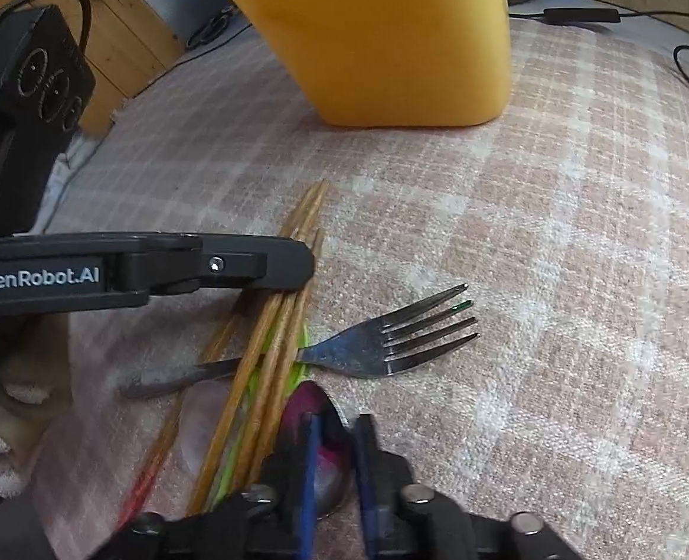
Query: How far is the point at (457, 286) from where the picture was taken? Measure in inches. Tell me briefly.
Result: Estimated at 5.4 inches.
Query: Can you tell me whether the shiny metal spoon bowl seen at (327, 417) or the point at (126, 191) is closer to the camera? Answer in a sentence.
Result: Pretty sure it's the shiny metal spoon bowl seen at (327, 417).
Query: Length of the straight line joining the point at (601, 264) and the shiny metal spoon bowl seen at (327, 417)? Measure in inches. Tell me briefly.
Result: Estimated: 4.8 inches.
Query: So which is further, the point at (230, 286) or the point at (337, 314)? Answer in a sentence.
Result: The point at (337, 314) sits farther back.
Query: For this image, determine the depth of the point at (601, 264). Measure in inches. Answer in a sentence.
Result: The depth is 4.7 inches.
